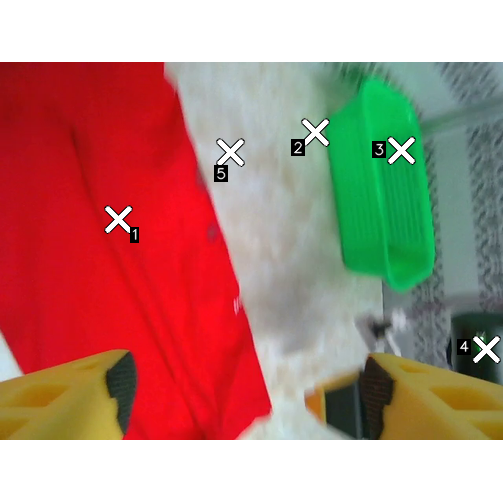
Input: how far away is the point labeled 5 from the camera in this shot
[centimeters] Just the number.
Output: 41.6
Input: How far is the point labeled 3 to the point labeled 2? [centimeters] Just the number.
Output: 24.2
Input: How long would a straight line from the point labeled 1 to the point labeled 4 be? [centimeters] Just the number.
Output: 35.1
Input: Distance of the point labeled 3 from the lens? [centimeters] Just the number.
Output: 67.6
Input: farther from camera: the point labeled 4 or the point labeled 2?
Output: point labeled 2
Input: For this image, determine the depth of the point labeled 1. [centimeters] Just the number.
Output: 28.8
